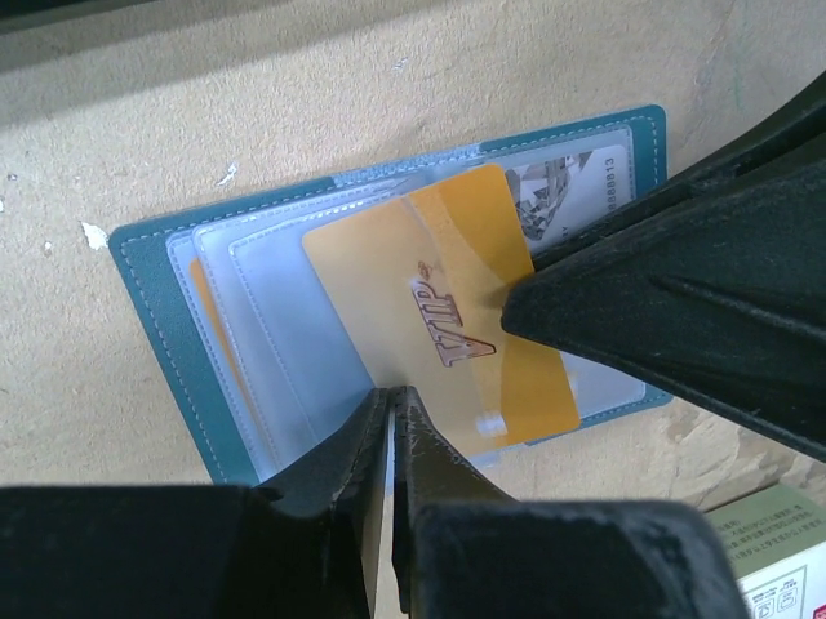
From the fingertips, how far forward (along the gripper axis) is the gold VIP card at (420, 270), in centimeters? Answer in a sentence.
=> The gold VIP card at (420, 270) is 1.9 cm ahead.
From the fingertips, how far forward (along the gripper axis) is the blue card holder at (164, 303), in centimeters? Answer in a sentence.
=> The blue card holder at (164, 303) is 1.2 cm ahead.
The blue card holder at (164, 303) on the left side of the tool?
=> yep
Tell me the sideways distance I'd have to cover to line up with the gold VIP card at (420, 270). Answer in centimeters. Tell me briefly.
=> 0.8 cm right or so.
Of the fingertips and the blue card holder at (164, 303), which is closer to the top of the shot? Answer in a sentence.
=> The blue card holder at (164, 303) is nearer the top of the shot than the fingertips.
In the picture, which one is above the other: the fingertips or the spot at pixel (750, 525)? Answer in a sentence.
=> The fingertips appear above the spot at pixel (750, 525) in the picture.
